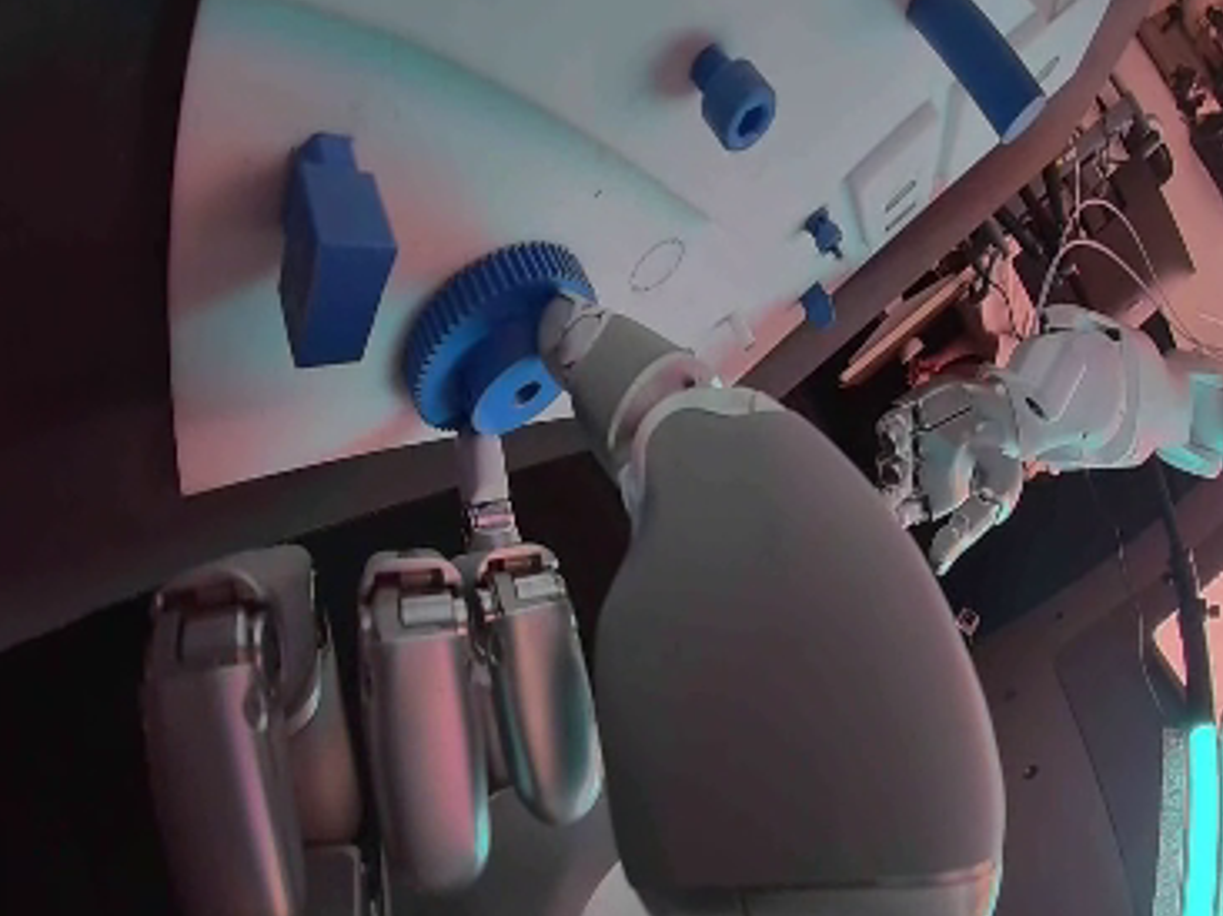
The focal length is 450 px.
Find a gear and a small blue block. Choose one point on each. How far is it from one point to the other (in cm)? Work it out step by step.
Gear: at (472, 359), depth ≈ 11.7 cm
Small blue block: at (339, 249), depth ≈ 5.1 cm
Offset across the image ≈ 0.4 cm
Depth offset = 11.7 - 5.1 = 6.6 cm
Distance = √(offset across the image² + depth offset²) = √(0.4² + 6.6²) = 6.6 cm
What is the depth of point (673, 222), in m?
0.136
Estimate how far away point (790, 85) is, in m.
0.089
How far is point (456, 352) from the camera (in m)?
0.111
